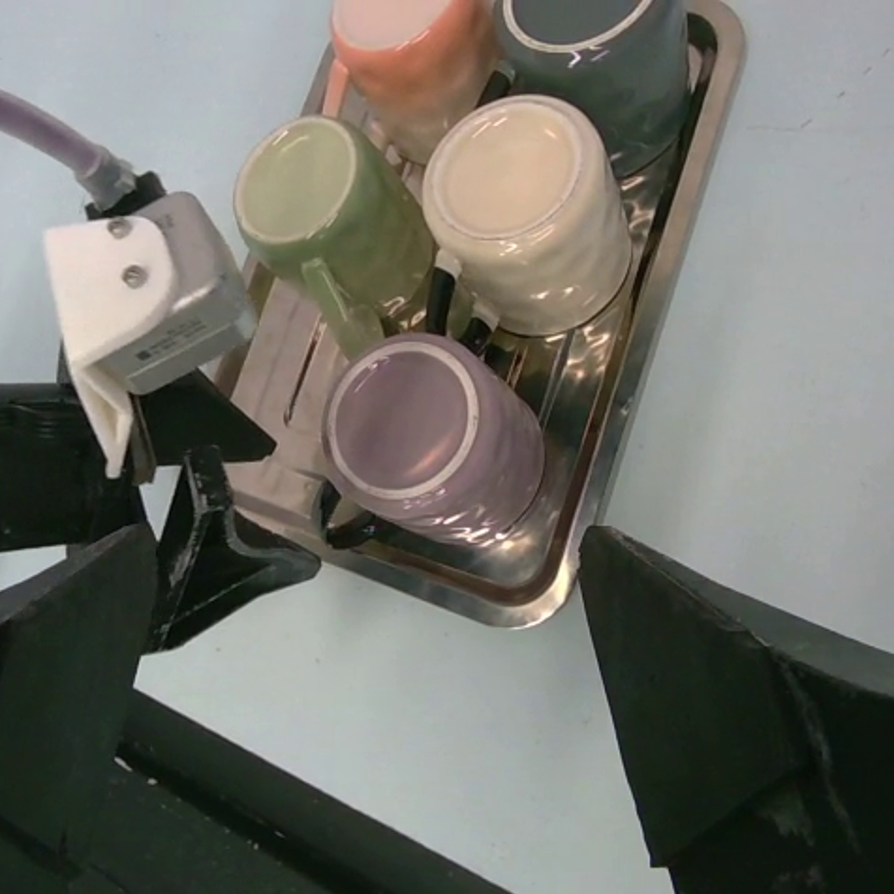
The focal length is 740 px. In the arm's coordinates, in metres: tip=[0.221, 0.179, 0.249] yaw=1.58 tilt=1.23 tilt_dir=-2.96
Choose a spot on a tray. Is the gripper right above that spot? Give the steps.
Tray: at (579, 376)
Where the gripper would land: (585, 620)
Gap right in the image: about 0.010 m
Gap up in the image: about 0.120 m
Image right, in the arm's axes = (cos(yaw), sin(yaw)) = (cos(1.58), sin(1.58)) = (-0.009, 1.000)
Image up, in the arm's axes = (-sin(yaw), cos(yaw)) = (-1.000, -0.009)
Move = gap right * image right + gap up * image up = 0.010 * (-0.009, 1.000) + 0.120 * (-1.000, -0.009) = (-0.120, 0.009) m
New position = tip + move = (0.221, 0.179) + (-0.120, 0.009) = (0.101, 0.188) m
Length of the move = sqrt((-0.120)^2 + 0.009^2) = 0.120 m
Lined up (within 0.02 m)? 0.120 >= 0.02, so no
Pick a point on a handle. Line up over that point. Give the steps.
Handle: at (354, 323)
Where the gripper would land: (585, 620)
Gap right in the image: about -0.092 m
Gap up in the image: about 0.150 m
Image right, in the arm's axes = (cos(yaw), sin(yaw)) = (cos(1.58), sin(1.58)) = (-0.009, 1.000)
Image up, in the arm's axes = (-sin(yaw), cos(yaw)) = (-1.000, -0.009)
Move = gap right * image right + gap up * image up = -0.092 * (-0.009, 1.000) + 0.150 * (-1.000, -0.009) = (-0.149, -0.093) m
New position = tip + move = (0.221, 0.179) + (-0.149, -0.093) = (0.072, 0.086) m
Length of the move = sqrt((-0.149)^2 + (-0.093)^2) = 0.176 m
Lined up to begin with (within 0.02 m)? 0.176 >= 0.02, so no
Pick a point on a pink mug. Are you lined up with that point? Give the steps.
Pink mug: at (421, 57)
Where the gripper would land: (585, 620)
Gap right in the image: about -0.036 m
Gap up in the image: about 0.266 m
Image right, in the arm's axes = (cos(yaw), sin(yaw)) = (cos(1.58), sin(1.58)) = (-0.009, 1.000)
Image up, in the arm's axes = (-sin(yaw), cos(yaw)) = (-1.000, -0.009)
Move = gap right * image right + gap up * image up = -0.036 * (-0.009, 1.000) + 0.266 * (-1.000, -0.009) = (-0.266, -0.038) m
New position = tip + move = (0.221, 0.179) + (-0.266, -0.038) = (-0.045, 0.141) m
Length of the move = sqrt((-0.266)^2 + (-0.038)^2) = 0.269 m
Lined up (within 0.02 m)? 0.269 >= 0.02, so no
